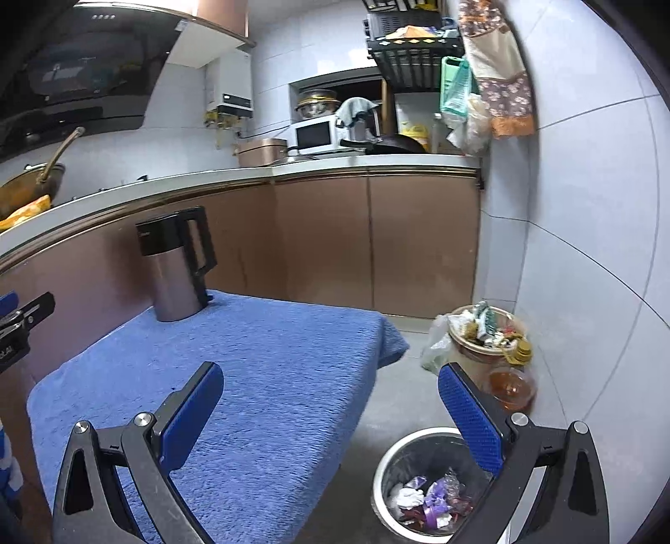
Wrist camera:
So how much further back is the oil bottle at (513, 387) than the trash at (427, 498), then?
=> Around 14.5 cm.
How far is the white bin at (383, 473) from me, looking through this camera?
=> Around 36.2 cm.
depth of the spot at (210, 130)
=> Around 128.1 cm.
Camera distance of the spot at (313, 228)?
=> Around 114.9 cm.
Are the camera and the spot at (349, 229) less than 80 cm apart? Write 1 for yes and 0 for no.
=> 0
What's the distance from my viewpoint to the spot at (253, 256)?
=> Around 105.6 cm.
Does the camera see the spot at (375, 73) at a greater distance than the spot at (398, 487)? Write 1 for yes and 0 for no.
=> 1
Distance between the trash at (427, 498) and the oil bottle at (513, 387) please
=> Around 36.3 cm.
